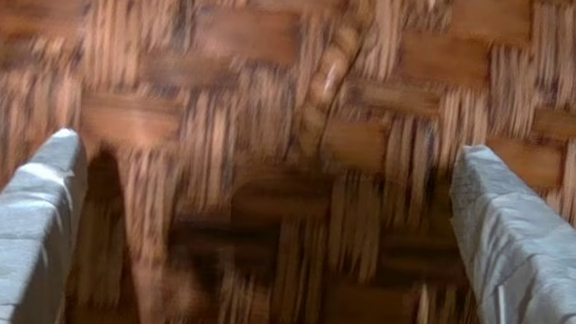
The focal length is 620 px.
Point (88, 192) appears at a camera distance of fifteen centimetres.
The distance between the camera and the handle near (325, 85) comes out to sixteen centimetres.
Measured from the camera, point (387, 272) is seventeen centimetres away.
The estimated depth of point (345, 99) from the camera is sixteen centimetres.
